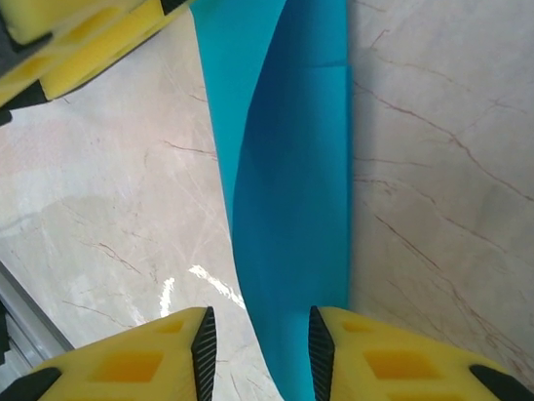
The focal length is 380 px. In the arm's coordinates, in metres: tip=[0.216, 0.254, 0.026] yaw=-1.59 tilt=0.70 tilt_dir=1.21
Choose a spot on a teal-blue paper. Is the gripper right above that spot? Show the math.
Teal-blue paper: pixel (272, 21)
Going straight down, the gripper lands at: (301, 295)
Gap right in the image ≈ -0.006 m
Gap up in the image ≈ 0.072 m
Image right, in the arm's axes = (cos(yaw), sin(yaw)) = (cos(-1.59), sin(-1.59)) = (-0.019, -1.000)
Image up, in the arm's axes = (-sin(yaw), cos(yaw)) = (1.000, -0.019)
Move = gap right * image right + gap up * image up = -0.006 * (-0.019, -1.000) + 0.072 * (1.000, -0.019) = (0.072, 0.005) m
Target = tip + move = (0.216, 0.254) + (0.072, 0.005) = (0.288, 0.259) m
Length of the move = sqrt(0.072^2 + 0.005^2) = 0.072 m
Lined up (within 0.02 m)? 0.072 >= 0.02, so no
